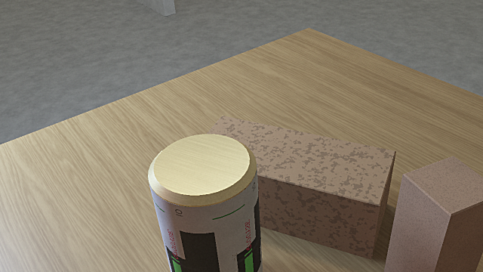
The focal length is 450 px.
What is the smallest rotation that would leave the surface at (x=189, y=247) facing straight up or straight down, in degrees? 90
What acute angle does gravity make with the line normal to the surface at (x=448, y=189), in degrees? 0
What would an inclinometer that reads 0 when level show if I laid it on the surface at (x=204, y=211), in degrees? 90
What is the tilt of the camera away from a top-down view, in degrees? 54
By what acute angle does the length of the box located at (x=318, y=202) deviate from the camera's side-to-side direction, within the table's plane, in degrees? 25
